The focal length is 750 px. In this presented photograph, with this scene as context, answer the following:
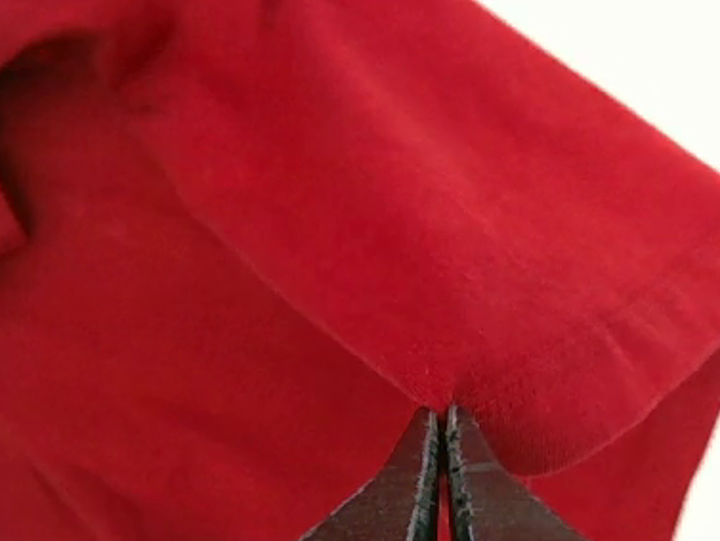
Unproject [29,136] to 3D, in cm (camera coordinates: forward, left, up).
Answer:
(30.3, 12.4, 5.0)

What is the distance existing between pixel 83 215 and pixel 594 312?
21.0cm

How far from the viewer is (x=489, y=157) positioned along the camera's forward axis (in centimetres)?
22.3

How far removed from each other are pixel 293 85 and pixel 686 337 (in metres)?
0.152

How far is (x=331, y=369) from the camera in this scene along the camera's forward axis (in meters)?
0.298

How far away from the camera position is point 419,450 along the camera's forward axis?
0.386 ft

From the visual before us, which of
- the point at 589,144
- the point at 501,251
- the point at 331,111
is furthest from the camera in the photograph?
the point at 331,111

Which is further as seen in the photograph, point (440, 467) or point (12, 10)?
point (12, 10)

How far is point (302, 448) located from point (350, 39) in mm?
155

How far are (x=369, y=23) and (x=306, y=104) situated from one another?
0.121ft

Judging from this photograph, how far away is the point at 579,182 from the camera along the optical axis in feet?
0.693

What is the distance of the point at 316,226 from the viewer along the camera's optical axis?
0.230 meters

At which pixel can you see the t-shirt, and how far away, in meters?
[304, 195], 0.239 meters

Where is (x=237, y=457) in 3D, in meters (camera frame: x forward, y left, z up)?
(0.303, 0.048, -0.075)

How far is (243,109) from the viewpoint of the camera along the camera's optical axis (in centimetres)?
26.6

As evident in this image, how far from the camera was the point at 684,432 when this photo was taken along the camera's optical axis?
10.70 inches

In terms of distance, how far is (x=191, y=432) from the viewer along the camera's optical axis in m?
0.304
